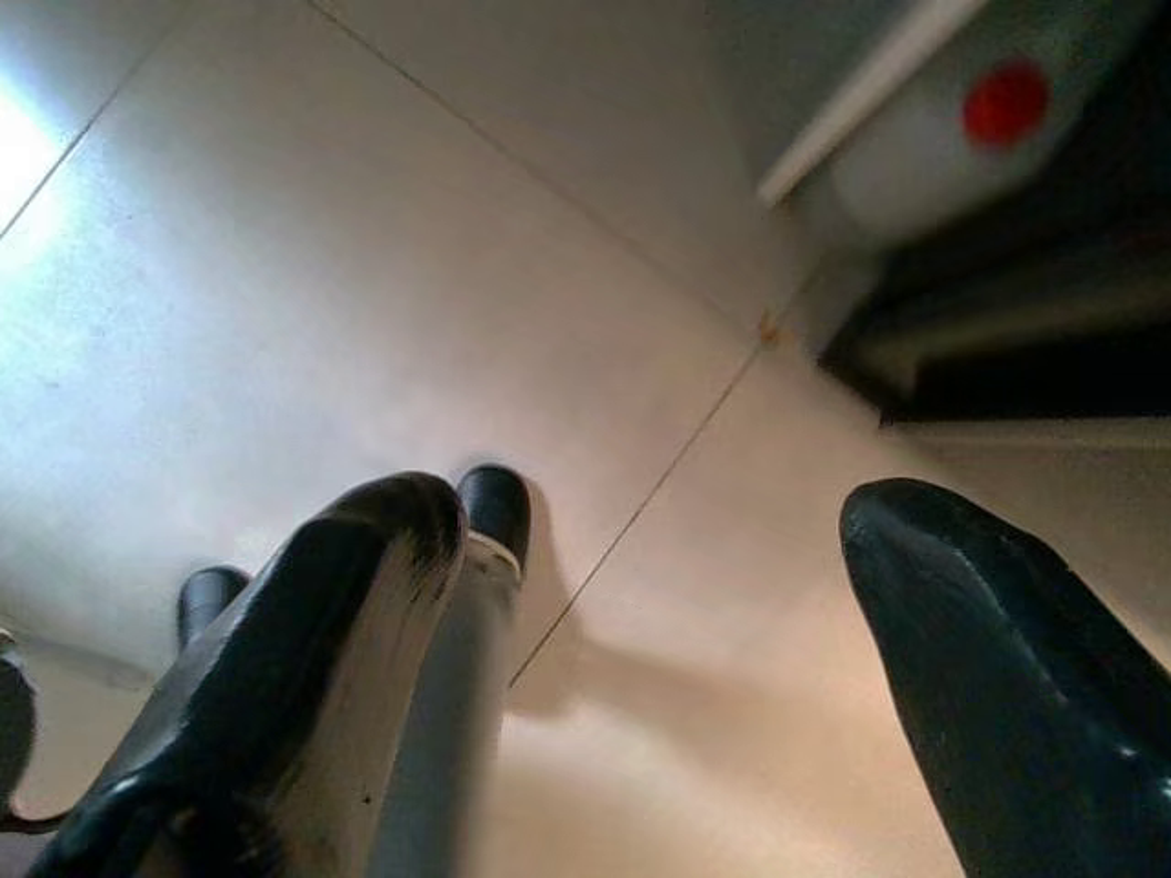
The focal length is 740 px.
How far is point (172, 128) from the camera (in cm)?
62.8
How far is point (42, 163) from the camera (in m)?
0.625
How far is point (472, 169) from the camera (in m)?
0.645
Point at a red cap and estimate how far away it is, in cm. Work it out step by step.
Position in the image: (1007, 101)
Endpoints: (964, 134), (1046, 79)
Size in pixels = sqrt((1046 - 964)^2 + (134 - 79)^2) = 99 px
Physical size ≈ 5.7 cm
Distance from the camera = focal length * physical size / size in pixels = 740 * 5.7 / 99 = 42.6 cm
